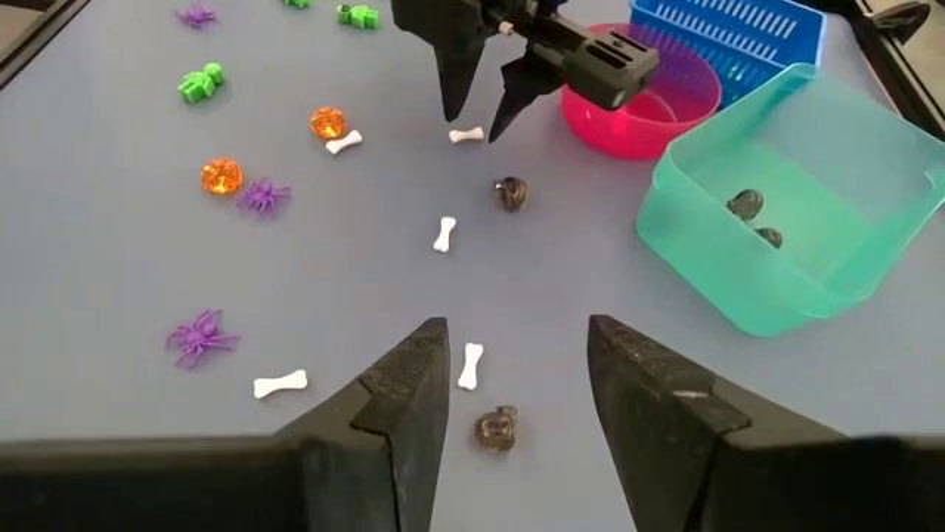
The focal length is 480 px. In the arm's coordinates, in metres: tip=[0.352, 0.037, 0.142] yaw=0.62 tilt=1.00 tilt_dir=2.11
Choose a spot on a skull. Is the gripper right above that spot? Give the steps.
Skull: pixel (496, 429)
Going straight down, the gripper lands at: (457, 483)
Offset right in the image ≈ 0.017 m
Offset up in the image ≈ 0.022 m
Image right, in the arm's axes = (cos(yaw), sin(yaw)) = (cos(0.62), sin(0.62)) = (0.814, 0.581)
Image up, in the arm's axes = (-sin(yaw), cos(yaw)) = (-0.581, 0.814)
Move = offset right * image right + offset up * image up = 0.017 * (0.814, 0.581) + 0.022 * (-0.581, 0.814) = (0.001, 0.028) m
Goal = tip + move = (0.352, 0.037) + (0.001, 0.028) = (0.353, 0.065) m
Distance to move = sqrt(0.001^2 + 0.028^2) = 0.028 m
Lined up (within 0.02 m)? 0.028 >= 0.02, so no
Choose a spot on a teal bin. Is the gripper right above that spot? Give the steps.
Teal bin: pixel (827, 253)
Going straight down, the gripper lands at: (457, 483)
Offset right in the image ≈ 0.259 m
Offset up in the image ≈ 0.156 m
Image right, in the arm's axes = (cos(yaw), sin(yaw)) = (cos(0.62), sin(0.62)) = (0.814, 0.581)
Image up, in the arm's axes = (-sin(yaw), cos(yaw)) = (-0.581, 0.814)
Move = offset right * image right + offset up * image up = 0.259 * (0.814, 0.581) + 0.156 * (-0.581, 0.814) = (0.120, 0.277) m
Goal = tip + move = (0.352, 0.037) + (0.120, 0.277) = (0.472, 0.314) m
Distance to move = sqrt(0.120^2 + 0.277^2) = 0.302 m
Lined up (within 0.02 m)? 0.302 >= 0.02, so no
